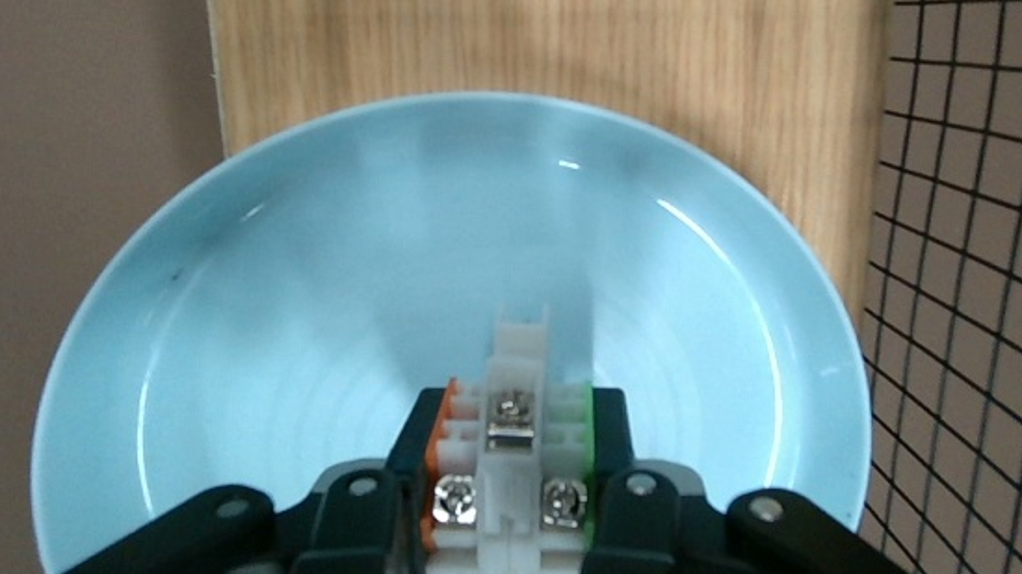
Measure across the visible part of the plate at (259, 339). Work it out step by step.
Physical size ≈ 16.1 cm
Edges: (61, 344), (838, 299)
Size in the image = √((838 − 61)² + (344 − 299)²) = 778 px
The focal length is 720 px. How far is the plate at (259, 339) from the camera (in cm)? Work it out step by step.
Distance = focal length × physical size ÷ size in the image = 720 × 16.1 ÷ 778 = 14.9 cm
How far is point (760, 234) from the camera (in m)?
0.158
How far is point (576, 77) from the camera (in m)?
0.162
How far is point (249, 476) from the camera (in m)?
0.169
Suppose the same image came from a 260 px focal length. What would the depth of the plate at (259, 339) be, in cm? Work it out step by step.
Distance = focal length × physical size ÷ size in the image = 260 × 16.1 ÷ 778 = 5.4 cm
